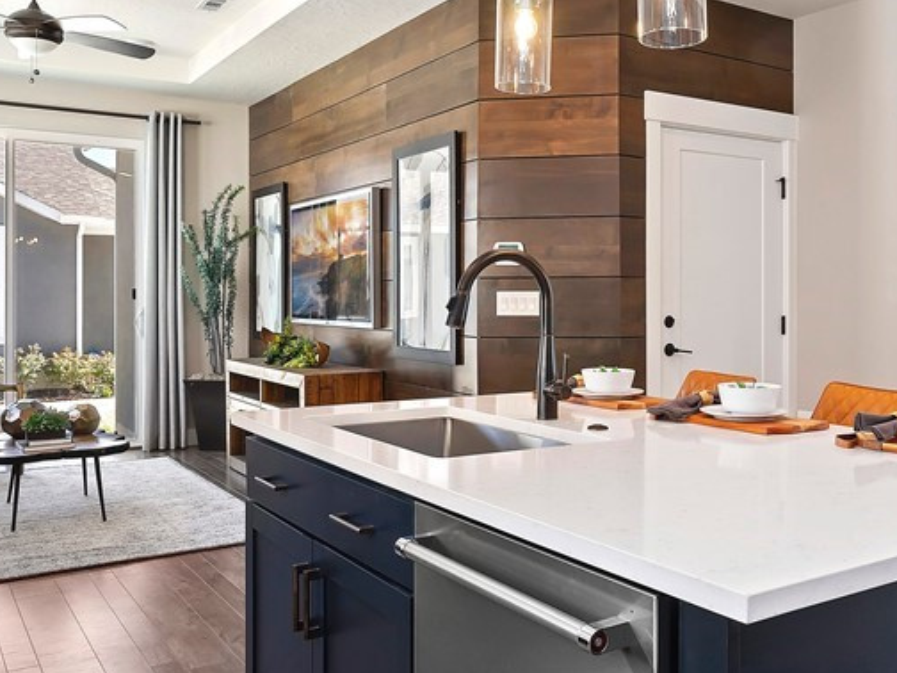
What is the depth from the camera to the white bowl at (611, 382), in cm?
269.1
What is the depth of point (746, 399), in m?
2.23
